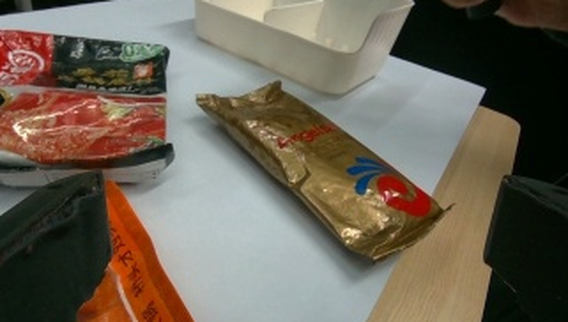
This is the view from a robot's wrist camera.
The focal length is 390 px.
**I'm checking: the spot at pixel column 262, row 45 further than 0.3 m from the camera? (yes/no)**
yes

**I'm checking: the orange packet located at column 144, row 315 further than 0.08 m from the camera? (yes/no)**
yes

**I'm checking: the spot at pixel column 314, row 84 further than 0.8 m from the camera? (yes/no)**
no

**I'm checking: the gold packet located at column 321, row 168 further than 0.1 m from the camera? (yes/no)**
yes

